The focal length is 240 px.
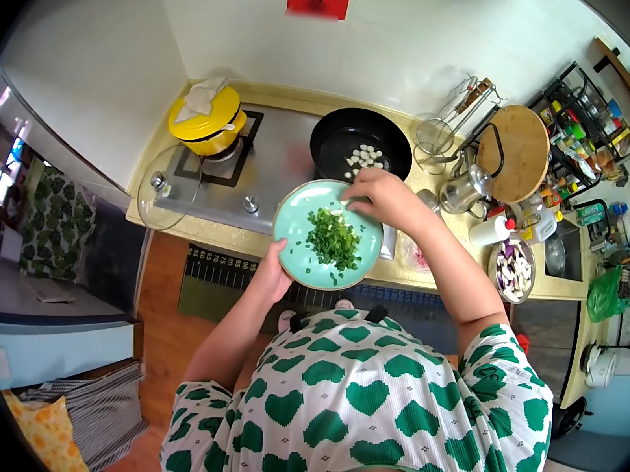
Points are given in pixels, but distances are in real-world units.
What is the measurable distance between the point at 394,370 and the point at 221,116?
632 millimetres

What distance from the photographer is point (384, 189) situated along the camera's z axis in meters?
0.36

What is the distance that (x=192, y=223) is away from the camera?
0.67m

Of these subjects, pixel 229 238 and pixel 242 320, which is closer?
pixel 242 320

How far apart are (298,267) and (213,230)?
359 mm

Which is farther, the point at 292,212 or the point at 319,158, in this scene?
the point at 319,158

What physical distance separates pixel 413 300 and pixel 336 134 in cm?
124.3

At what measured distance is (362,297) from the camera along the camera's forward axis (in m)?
1.45

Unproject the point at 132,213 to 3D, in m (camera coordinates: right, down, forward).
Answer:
(-0.621, -0.067, 0.652)

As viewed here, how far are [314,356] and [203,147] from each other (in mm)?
604

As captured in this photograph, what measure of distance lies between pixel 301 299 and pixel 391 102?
117.5 cm

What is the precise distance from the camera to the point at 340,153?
66.8cm

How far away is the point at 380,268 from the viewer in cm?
68.0

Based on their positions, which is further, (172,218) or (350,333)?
(172,218)

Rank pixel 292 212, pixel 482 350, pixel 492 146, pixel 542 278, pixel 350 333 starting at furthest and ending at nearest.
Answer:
pixel 542 278
pixel 492 146
pixel 292 212
pixel 350 333
pixel 482 350

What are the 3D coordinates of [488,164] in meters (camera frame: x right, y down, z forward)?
(0.594, -0.244, 0.657)

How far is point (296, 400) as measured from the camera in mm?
218

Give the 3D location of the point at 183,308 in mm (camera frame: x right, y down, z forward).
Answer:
(-816, 453, 1295)

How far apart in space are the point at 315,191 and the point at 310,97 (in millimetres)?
523

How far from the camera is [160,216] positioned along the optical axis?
0.64 meters

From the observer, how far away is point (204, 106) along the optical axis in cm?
49.9

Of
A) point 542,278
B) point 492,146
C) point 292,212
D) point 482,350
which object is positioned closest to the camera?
point 482,350

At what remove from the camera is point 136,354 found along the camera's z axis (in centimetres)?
115.4
